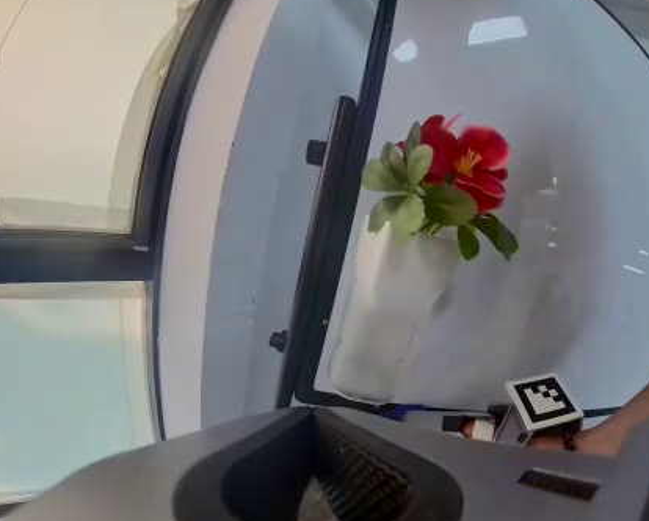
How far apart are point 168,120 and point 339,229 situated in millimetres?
531

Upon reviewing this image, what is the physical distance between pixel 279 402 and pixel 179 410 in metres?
0.383

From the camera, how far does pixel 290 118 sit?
38.0cm

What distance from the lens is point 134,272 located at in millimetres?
472

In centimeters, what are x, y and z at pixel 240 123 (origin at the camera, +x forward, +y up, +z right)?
(31.6, 20.3, -12.0)

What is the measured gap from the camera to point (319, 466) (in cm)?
8.1

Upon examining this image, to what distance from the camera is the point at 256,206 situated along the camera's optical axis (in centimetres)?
37.4

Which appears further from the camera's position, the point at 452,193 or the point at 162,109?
the point at 162,109

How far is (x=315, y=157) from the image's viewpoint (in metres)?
0.228

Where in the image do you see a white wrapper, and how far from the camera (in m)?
(392, 313), 0.173 m

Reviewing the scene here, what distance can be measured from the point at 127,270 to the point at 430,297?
2.032 feet

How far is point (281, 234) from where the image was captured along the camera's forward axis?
40.8cm

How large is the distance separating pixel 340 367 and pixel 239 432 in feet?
0.422

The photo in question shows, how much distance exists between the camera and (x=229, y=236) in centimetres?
34.7

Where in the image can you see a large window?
[7, 204]

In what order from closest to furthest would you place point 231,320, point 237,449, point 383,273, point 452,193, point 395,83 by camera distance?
point 237,449 < point 452,193 < point 383,273 < point 395,83 < point 231,320

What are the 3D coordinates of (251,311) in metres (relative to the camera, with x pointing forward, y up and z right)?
(0.410, -0.091, -0.133)

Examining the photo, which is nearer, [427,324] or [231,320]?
[427,324]

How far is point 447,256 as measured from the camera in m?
0.165
